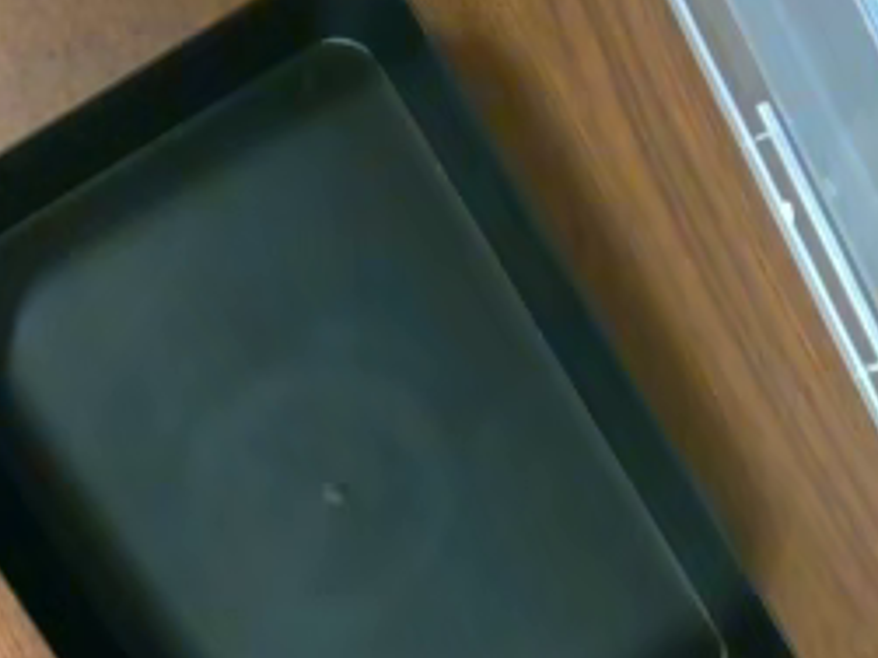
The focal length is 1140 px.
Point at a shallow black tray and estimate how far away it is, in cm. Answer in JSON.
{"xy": [222, 330], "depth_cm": 36.2}
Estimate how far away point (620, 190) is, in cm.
37.0
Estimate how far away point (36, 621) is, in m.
0.346
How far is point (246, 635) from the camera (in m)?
0.369
